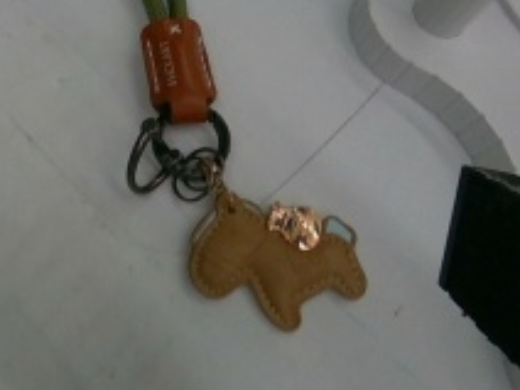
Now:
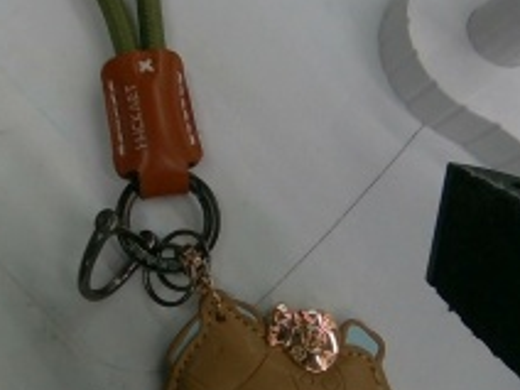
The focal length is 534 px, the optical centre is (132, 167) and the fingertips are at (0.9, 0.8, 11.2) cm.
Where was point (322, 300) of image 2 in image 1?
[309, 203]
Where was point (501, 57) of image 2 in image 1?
[438, 29]
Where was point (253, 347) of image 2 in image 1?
[256, 231]
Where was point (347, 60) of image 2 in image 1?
[324, 35]
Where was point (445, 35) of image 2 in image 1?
[396, 15]
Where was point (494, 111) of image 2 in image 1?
[433, 66]
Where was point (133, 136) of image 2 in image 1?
[166, 76]
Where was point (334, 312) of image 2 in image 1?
[318, 210]
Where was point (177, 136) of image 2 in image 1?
[198, 81]
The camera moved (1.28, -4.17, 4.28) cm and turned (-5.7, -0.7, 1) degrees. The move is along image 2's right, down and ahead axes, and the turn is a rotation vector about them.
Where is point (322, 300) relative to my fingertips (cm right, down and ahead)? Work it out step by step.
Match in image 1: (309, 203)
Lens distortion: small
With the camera's turn undone = (309, 203) rotated by (5.7, 0.7, -1) degrees = (316, 147)
Shift in y = 147 - 300 = -153 px
Pixels from centre = 147 - 167 = -20 px
Depth = (focal length * move down - pixels from centre * move ahead) / shift = (534 * (-4.17) - (-20) * 4.28) / (-153) = (-2226.78 - (-85.6)) / (-153) = -2141.18 / (-153) = 14.0 cm
Right of the camera = (x - centre x) * depth / focal length = (322 - 132) * 14.0 / 534 = 5.0 cm
Down from the camera = (y - centre y) * depth / focal length = (300 - 167) * 14.0 / 534 = 3.5 cm
From the fingertips = (right, down, depth) - fingertips = (5.0, 3.5, 14.0) - (0.9, 0.8, 11.2) = (4.1, 2.7, 2.8) cm
Between the fingers? no
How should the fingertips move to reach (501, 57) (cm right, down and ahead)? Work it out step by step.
Match in image 1: (438, 29)
Lens distortion: small
With the camera's turn undone = (438, 29) rotated by (5.7, 0.7, -1) degrees = (454, -36)
Shift in y = -36 - 57 = -93 px
Pixels from centre = -36 - 167 = -203 px
Depth = (focal length * move down - pixels from centre * move ahead) / shift = (534 * (-4.17) - (-203) * 4.28) / (-93) = (-2226.78 - (-868.84)) / (-93) = -1357.94 / (-93) = 14.6 cm
Right of the camera = (x - centre x) * depth / focal length = (501 - 132) * 14.6 / 534 = 10.1 cm
Down from the camera = (y - centre y) * depth / focal length = (57 - 167) * 14.6 / 534 = -3.0 cm
From the fingertips = (right, down, depth) - fingertips = (10.1, -3.0, 14.6) - (0.9, 0.8, 11.2) = (9.2, -3.8, 3.4) cm
Between the fingers? no
